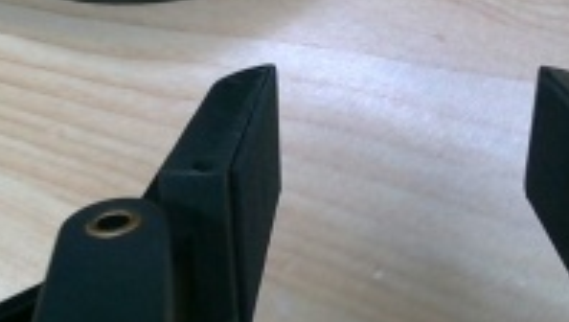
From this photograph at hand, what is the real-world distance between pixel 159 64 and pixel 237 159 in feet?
0.305

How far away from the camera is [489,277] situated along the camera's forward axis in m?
0.139

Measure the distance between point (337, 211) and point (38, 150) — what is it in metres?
0.076

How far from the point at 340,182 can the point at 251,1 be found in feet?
0.184

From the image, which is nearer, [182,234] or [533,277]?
[182,234]

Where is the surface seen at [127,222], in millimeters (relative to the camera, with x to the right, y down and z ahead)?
(-18, 7, 75)

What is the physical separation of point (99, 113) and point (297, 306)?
6.9 cm

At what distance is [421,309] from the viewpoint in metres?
0.139

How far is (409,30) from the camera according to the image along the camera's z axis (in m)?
0.160

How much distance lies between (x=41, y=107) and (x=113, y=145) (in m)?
0.022

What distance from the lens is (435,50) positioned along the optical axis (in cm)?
15.7

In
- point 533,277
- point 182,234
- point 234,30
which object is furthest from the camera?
point 234,30

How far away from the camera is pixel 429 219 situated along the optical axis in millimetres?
145

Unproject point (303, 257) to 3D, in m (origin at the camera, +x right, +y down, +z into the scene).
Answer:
(0.005, 0.022, 0.146)

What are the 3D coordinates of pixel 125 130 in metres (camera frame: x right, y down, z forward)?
(-0.039, -0.008, 0.161)

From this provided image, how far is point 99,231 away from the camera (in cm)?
7.4

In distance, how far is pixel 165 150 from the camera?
158 mm

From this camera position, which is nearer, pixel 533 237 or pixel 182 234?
pixel 182 234

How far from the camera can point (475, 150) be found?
0.485ft

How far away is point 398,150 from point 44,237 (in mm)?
85

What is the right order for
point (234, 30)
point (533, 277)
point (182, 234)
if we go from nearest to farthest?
point (182, 234) → point (533, 277) → point (234, 30)

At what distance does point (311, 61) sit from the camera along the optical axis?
0.160 m

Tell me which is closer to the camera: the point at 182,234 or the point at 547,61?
the point at 182,234
